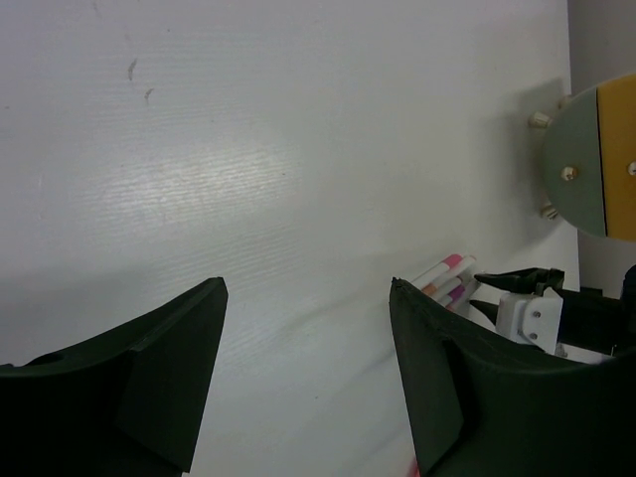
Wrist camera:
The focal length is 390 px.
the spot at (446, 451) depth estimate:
8 centimeters
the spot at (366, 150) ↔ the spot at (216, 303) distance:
28 centimeters
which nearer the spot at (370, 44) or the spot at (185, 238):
the spot at (185, 238)
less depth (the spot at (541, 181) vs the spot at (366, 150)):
the spot at (366, 150)
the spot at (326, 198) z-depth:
35 centimeters
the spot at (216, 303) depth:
14 centimeters
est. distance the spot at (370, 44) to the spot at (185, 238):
26 centimeters
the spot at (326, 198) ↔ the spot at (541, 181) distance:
46 centimeters
